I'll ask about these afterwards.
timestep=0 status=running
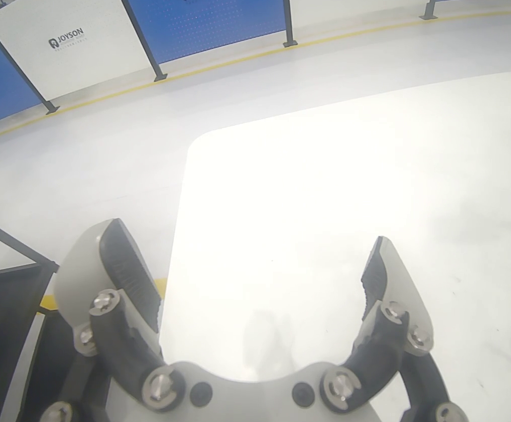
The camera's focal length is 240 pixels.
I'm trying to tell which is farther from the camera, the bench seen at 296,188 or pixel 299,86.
pixel 299,86

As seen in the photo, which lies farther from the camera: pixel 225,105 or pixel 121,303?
pixel 225,105

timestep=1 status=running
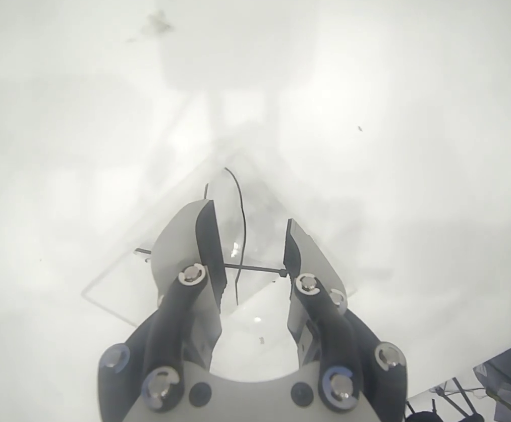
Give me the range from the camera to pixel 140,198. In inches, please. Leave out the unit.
5.3

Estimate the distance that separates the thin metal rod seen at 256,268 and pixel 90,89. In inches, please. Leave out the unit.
5.2

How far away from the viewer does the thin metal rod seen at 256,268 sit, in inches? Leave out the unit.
6.4

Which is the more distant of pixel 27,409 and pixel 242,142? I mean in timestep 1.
pixel 27,409

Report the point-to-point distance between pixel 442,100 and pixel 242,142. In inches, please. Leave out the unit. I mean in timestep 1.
4.7

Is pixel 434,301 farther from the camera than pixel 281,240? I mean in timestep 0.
No.

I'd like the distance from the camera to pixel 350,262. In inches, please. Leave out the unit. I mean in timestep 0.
10.0

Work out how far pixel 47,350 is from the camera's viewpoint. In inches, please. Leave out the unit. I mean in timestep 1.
6.6

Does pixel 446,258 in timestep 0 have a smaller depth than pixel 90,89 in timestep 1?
No.

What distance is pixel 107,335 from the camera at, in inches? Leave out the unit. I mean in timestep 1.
6.6

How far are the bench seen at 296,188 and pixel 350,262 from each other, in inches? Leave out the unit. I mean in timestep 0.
5.1

